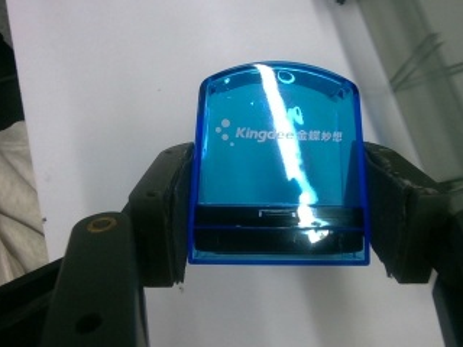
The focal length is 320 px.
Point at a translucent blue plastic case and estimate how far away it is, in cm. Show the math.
Pixel: (278, 200)
Opposite edges: (278, 62), (278, 263)
Span in the image = 263 - 62 = 201 px
True span ≈ 5.2 cm
Distance from the camera = focal length · true span / span in the image = 320 · 5.2 / 201 = 8.3 cm
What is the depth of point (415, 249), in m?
0.072
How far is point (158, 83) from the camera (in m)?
0.151
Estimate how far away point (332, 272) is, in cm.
13.4
